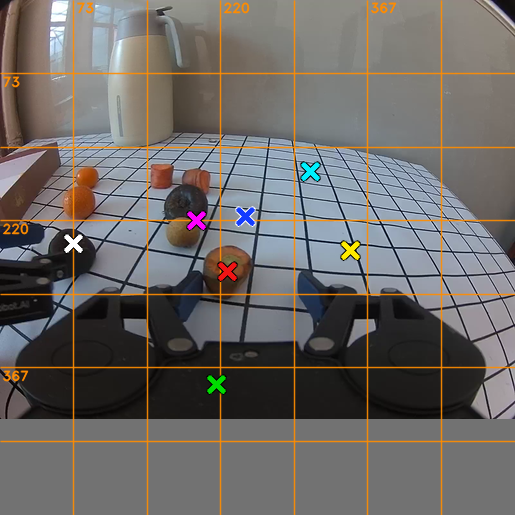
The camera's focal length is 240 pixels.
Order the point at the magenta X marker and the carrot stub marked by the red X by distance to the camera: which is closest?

The carrot stub marked by the red X

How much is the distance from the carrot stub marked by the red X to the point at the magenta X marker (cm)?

9.2 centimeters

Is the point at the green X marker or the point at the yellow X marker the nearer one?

The point at the green X marker

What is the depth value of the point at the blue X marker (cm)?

24.8 centimeters

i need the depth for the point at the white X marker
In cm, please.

15.8 centimeters

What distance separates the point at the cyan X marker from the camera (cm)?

35.8 centimeters

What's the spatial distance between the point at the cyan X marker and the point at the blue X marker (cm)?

16.1 centimeters

